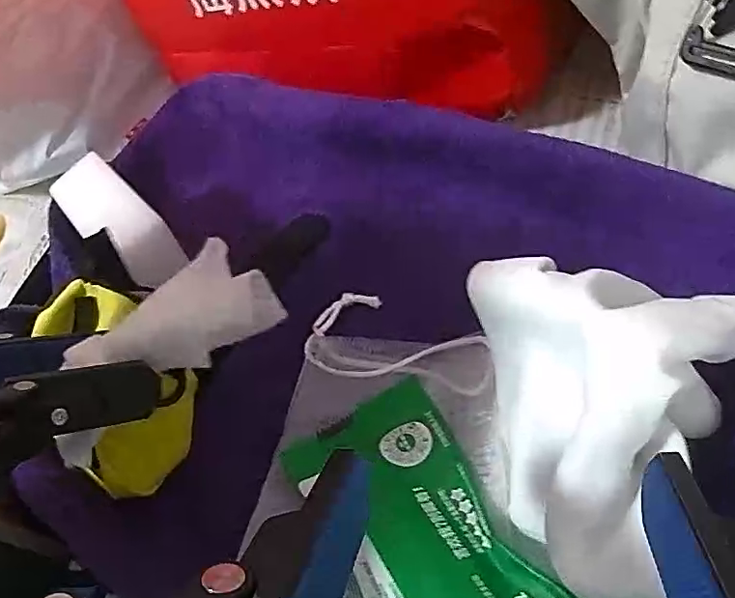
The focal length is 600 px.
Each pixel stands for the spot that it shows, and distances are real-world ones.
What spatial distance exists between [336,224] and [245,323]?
88 mm

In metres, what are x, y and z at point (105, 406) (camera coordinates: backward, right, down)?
(-0.170, -0.083, 0.032)

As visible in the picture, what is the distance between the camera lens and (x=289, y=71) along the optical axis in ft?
0.932

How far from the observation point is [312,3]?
23.9 cm

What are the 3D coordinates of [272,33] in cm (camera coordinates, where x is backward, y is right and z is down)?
(-26.5, -5.1, -12.6)

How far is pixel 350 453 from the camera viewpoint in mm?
119

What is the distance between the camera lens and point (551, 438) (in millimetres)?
148

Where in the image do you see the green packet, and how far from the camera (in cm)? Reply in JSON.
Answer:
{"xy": [475, 573], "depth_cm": 14.6}

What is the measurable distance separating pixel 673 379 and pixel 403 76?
7.38 inches

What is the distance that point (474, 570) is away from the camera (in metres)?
0.147

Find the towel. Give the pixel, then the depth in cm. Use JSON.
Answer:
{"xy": [591, 235], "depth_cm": 20.6}

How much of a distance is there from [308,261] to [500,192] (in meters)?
0.086

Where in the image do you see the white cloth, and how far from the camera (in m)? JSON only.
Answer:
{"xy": [610, 370], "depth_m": 0.127}

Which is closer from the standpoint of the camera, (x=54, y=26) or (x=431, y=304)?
(x=431, y=304)

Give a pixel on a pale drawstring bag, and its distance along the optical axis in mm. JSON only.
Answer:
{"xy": [379, 370], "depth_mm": 207}

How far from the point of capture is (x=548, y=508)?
142 millimetres

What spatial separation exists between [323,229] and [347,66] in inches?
3.03

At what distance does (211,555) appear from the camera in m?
0.196

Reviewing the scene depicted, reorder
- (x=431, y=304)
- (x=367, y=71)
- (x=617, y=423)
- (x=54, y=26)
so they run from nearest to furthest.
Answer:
(x=617, y=423)
(x=431, y=304)
(x=367, y=71)
(x=54, y=26)

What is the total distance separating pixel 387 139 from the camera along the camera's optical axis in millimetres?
249

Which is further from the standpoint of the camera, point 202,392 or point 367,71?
point 367,71
